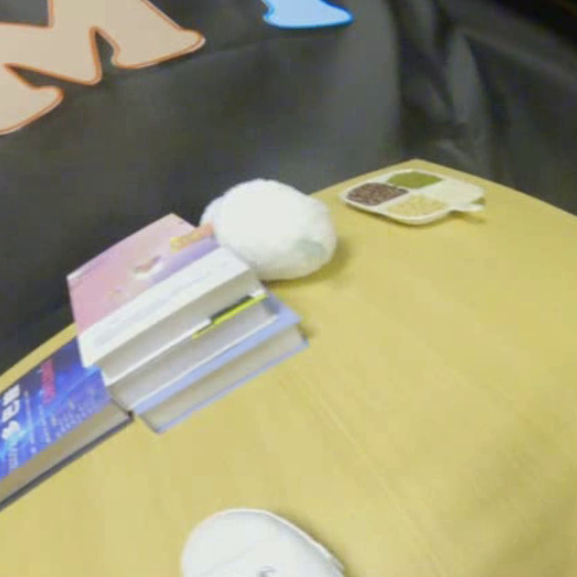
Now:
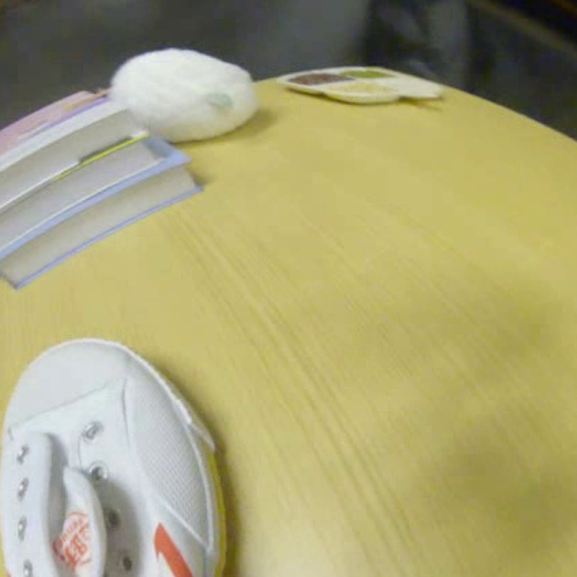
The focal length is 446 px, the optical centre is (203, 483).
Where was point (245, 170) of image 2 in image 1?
[337, 318]
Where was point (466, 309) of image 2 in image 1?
[520, 453]
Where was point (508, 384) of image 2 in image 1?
[550, 511]
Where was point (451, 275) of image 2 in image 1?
[508, 424]
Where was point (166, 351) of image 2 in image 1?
[302, 507]
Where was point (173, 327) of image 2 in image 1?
[308, 479]
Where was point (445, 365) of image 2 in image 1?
[507, 502]
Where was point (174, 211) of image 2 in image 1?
[288, 366]
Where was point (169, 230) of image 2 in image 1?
[287, 387]
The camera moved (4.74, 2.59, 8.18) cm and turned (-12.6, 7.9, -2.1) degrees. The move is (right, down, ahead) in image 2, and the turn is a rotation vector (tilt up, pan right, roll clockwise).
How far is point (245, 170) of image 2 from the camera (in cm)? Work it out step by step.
In image 1: (337, 318)
Lens distortion: too large to triangulate
Estimated depth ≈ 24.7 cm
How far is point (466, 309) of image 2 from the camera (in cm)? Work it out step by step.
In image 1: (520, 453)
Lens distortion: too large to triangulate
Estimated depth ≈ 17.1 cm
